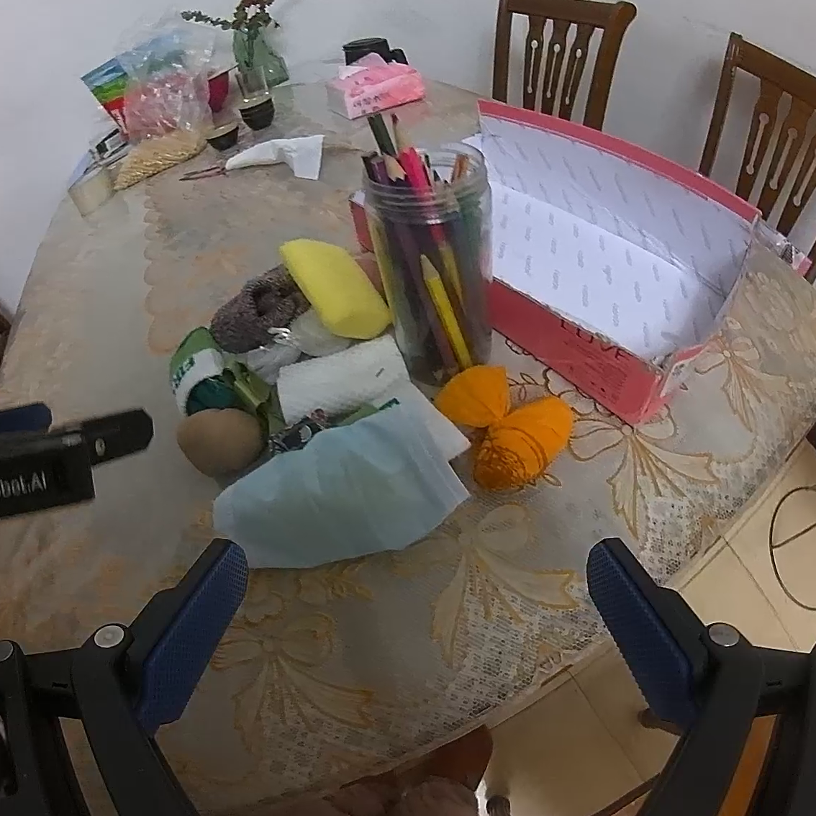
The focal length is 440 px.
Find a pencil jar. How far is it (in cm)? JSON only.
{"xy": [427, 216], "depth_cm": 17.5}
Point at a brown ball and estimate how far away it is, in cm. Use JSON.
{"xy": [216, 440], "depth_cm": 23.4}
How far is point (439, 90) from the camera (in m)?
0.621
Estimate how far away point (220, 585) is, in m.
0.093
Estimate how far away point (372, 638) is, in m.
0.199
